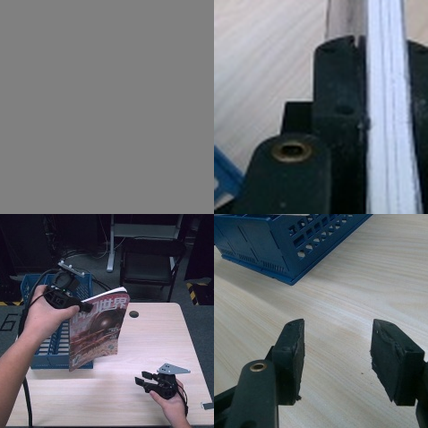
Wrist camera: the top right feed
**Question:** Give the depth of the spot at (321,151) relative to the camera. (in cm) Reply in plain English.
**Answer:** The z-distance from the camera to the spot at (321,151) is 8 cm.

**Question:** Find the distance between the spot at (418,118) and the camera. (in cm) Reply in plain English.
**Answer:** Along the camera's viewing axis, the spot at (418,118) is 8 cm out.

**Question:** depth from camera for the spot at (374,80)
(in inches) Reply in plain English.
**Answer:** The spot at (374,80) lies at roughly 3 in from the camera.

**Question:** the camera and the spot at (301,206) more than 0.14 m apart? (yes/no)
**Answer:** no

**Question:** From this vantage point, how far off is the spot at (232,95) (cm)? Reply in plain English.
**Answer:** The depth of the spot at (232,95) is 47 cm.

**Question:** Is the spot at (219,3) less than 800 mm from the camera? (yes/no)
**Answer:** yes

